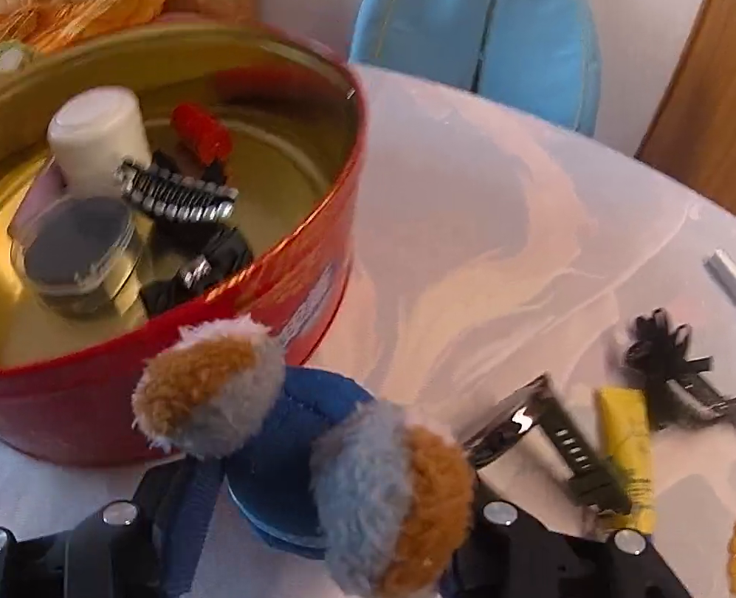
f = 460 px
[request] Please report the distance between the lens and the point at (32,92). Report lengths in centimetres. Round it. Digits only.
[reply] 22
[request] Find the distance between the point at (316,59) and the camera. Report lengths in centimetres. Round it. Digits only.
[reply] 22
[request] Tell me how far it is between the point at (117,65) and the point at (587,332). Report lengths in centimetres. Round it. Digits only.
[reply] 35
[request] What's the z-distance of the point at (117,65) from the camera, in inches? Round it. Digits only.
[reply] 10
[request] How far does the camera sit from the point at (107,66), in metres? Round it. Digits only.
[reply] 0.25
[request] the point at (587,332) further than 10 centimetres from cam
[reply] Yep.
